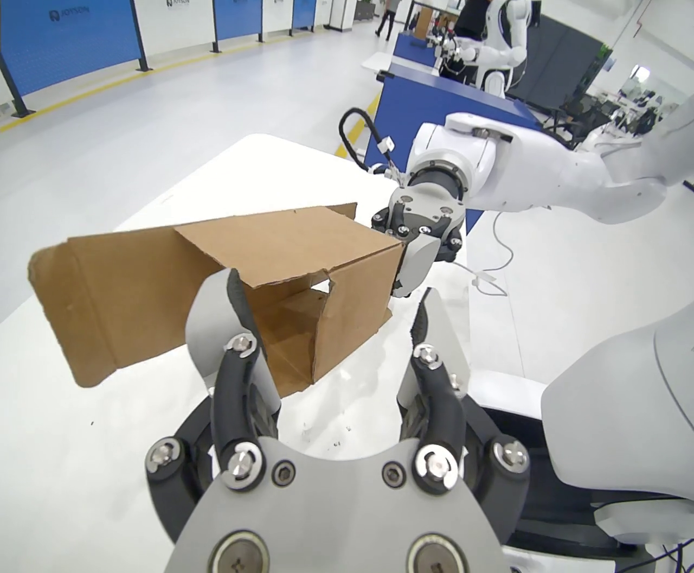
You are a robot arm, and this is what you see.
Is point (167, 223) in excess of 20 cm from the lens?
Yes

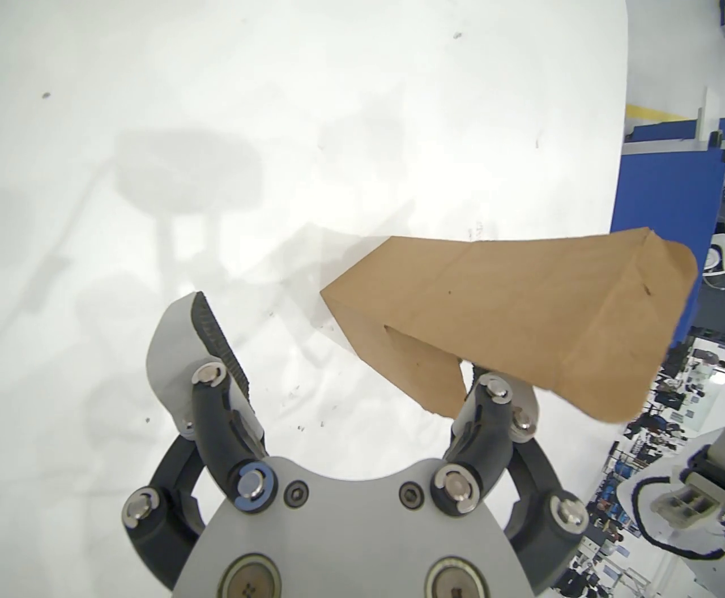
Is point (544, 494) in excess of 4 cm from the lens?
Yes

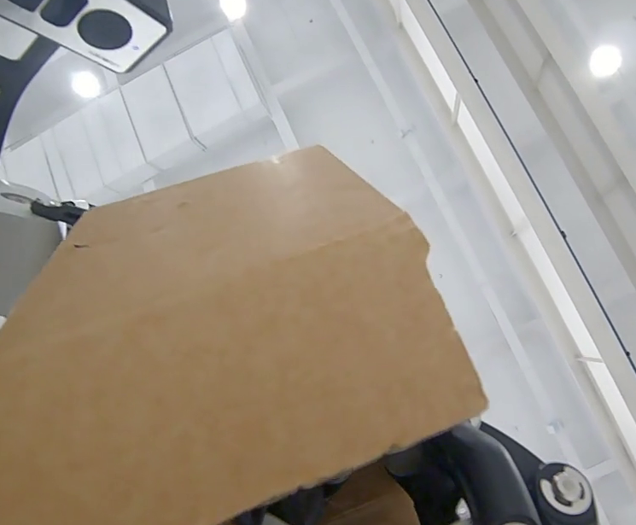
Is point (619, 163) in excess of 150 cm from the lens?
Yes

